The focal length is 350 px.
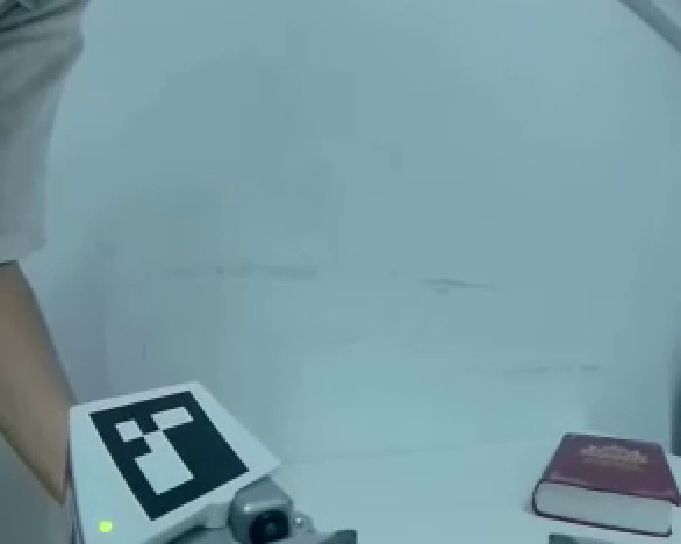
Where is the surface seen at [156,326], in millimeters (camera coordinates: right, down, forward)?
(-269, 68, 512)

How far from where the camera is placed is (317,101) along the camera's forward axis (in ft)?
2.007

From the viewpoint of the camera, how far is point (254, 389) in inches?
20.27

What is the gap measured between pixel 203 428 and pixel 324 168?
1.617ft

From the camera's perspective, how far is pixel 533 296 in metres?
0.621

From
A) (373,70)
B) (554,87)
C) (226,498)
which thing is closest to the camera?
(226,498)

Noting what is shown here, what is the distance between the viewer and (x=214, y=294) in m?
0.533

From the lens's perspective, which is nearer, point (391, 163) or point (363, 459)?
point (363, 459)

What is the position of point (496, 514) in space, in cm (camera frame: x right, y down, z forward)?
(16.2, 26.7, 29.9)

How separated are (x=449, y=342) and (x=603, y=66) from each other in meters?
0.920

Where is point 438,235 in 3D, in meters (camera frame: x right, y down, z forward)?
(0.165, -0.067, 0.605)

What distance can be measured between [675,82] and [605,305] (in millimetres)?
1006

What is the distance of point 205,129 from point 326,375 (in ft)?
1.407

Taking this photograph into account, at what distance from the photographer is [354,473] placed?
0.458m

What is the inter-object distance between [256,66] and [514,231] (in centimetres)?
54.7

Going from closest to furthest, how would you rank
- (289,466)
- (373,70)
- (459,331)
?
(289,466) < (459,331) < (373,70)

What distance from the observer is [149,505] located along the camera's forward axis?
0.115 meters

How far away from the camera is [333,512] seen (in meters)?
0.341

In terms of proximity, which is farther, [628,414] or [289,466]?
[628,414]

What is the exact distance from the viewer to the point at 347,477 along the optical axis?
0.441 meters

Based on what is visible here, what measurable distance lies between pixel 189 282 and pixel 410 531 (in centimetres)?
44.6

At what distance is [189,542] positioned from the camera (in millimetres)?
119
